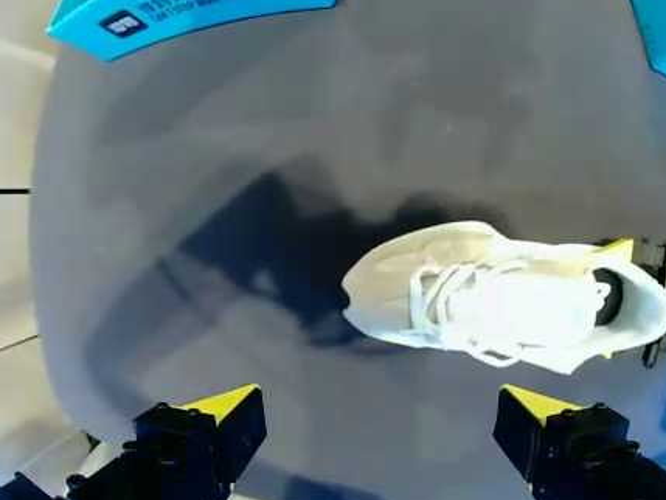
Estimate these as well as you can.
From the camera, how far is the spot at pixel 589,111? Answer: 9.9 in.
How far off is the sneaker seen at 509,297 from whoever took this picture? Answer: 7.9 in.
Which of the spot at pixel 219,404 and the spot at pixel 629,213 is at the front, depth-wise? Answer: The spot at pixel 219,404.
Which is the far one, the spot at pixel 356,86 or the spot at pixel 154,156? Answer: The spot at pixel 154,156.
Is the spot at pixel 235,243 farther from the camera than the spot at pixel 551,194? (yes/no) Answer: Yes.
How far is the sneaker seen at 509,297 from the spot at pixel 219,404? Answer: 7.6 in.
